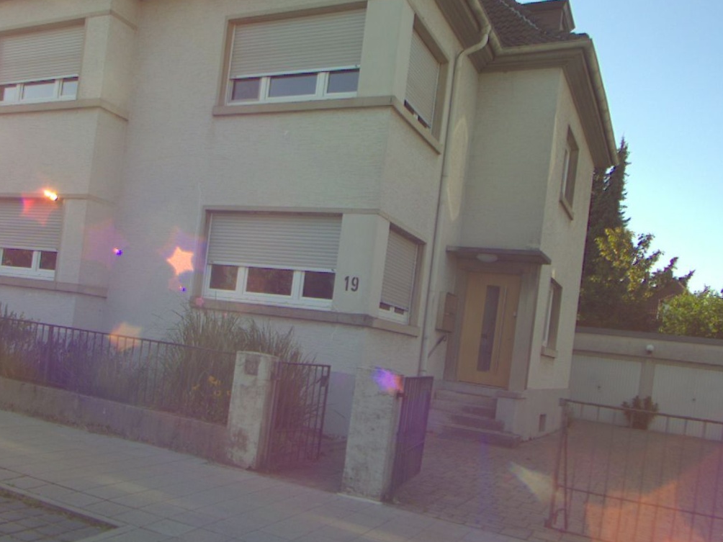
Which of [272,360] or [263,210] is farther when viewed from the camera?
[263,210]

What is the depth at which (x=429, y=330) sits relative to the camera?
1260 centimetres

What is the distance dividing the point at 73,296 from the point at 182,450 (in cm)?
499

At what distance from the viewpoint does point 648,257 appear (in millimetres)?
37719

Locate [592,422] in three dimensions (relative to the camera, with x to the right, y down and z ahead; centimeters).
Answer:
(703, 456, 2302)

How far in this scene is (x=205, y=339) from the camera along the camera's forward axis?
8762 mm

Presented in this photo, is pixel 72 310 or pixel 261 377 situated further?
pixel 72 310

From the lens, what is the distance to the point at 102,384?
8660 millimetres

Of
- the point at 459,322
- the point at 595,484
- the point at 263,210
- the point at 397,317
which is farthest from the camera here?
the point at 459,322

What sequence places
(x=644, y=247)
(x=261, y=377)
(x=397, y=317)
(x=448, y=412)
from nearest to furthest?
(x=261, y=377) → (x=397, y=317) → (x=448, y=412) → (x=644, y=247)

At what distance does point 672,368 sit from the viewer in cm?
2292

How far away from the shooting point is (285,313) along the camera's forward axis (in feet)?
34.5

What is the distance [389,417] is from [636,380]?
1853cm

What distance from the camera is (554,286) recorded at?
16.3 meters

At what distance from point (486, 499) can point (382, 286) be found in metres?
3.85

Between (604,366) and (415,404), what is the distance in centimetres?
1791

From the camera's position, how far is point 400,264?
38.3 ft

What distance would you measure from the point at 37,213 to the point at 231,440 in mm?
7072

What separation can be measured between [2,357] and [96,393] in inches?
66.1

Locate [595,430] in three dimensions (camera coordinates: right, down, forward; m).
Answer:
(6.22, 4.16, 20.05)

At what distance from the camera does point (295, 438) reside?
8.76 metres

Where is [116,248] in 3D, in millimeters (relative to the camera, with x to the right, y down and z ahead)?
(-4278, -388, 12037)

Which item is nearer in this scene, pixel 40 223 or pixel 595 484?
pixel 595 484
